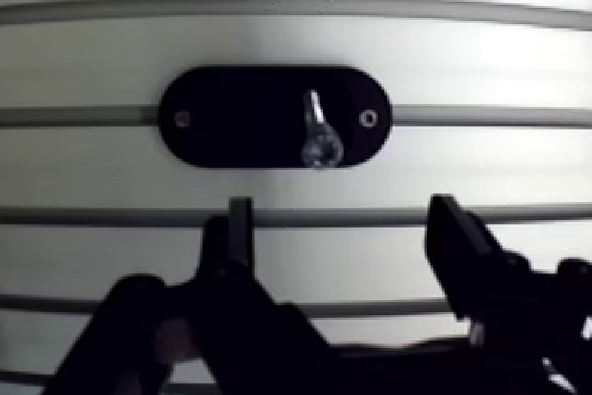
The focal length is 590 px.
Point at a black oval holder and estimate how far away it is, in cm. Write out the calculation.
Pixel: (274, 117)
Opposite edges: (156, 117), (392, 117)
Apparent size = 392 - 156 = 236 px
Real size ≈ 10.5 cm
Depth = focal length * real size / apparent size = 590 * 10.5 / 236 = 26.2 cm
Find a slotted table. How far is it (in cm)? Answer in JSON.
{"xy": [54, 173], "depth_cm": 27.6}
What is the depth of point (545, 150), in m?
0.27
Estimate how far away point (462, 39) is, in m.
0.26
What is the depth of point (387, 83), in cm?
26.3
